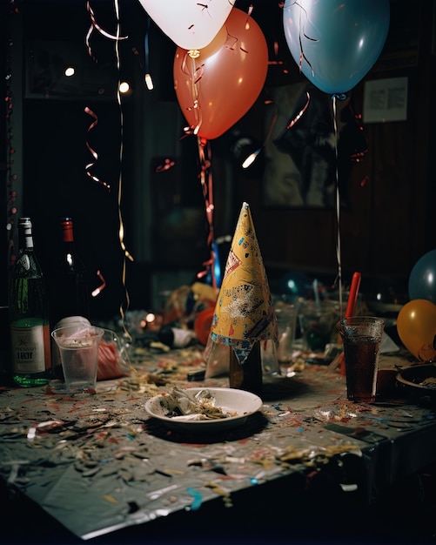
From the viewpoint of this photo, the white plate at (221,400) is 5.4 ft away.
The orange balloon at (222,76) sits 6.2 ft from the camera.
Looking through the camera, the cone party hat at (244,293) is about 5.6 ft away.
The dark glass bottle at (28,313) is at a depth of 5.9 ft.
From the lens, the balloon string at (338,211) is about 6.2 ft away.
